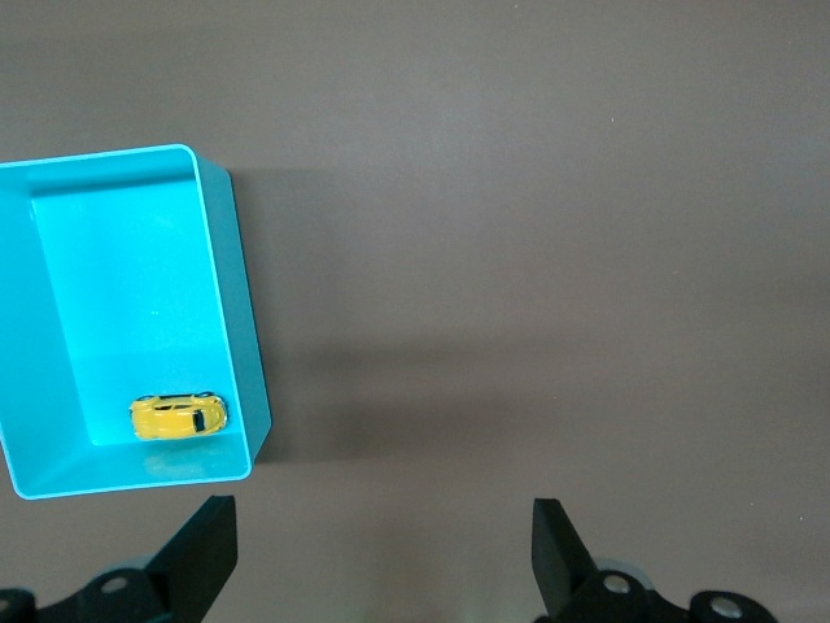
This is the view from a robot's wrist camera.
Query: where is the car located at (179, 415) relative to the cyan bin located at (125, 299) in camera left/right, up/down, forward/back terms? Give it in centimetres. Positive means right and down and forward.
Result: +6.8, +13.0, -1.2
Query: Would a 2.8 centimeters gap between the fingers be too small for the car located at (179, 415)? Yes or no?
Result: yes
